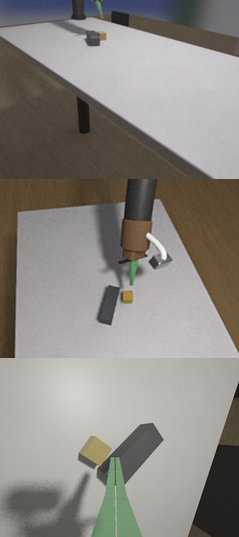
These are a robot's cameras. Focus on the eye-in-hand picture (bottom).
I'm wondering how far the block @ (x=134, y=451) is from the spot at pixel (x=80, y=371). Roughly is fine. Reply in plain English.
Close to 14 cm.
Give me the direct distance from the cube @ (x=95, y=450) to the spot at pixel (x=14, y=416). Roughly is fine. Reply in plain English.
Roughly 11 cm.
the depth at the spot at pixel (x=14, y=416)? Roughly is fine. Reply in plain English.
14 cm or so.
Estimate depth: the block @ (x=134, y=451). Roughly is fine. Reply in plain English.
Roughly 18 cm.
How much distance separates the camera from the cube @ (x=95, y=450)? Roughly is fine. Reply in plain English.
16 cm from the camera.
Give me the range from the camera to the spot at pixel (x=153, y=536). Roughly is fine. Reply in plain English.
The camera is 27 cm from the spot at pixel (x=153, y=536).
